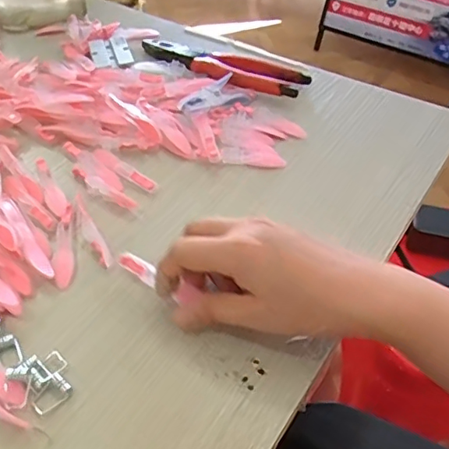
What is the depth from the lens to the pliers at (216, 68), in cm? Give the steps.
Edge pixels: (141, 43), (309, 85)
Real size across the view ~ 18.4 cm
Size in the image = sqrt((309 - 141)**2 + (85 - 43)**2) = 173 px
Focal length ~ 540 px
Depth = focal length * real size / size in the image = 540 * 18.4 / 173 = 57.4 cm
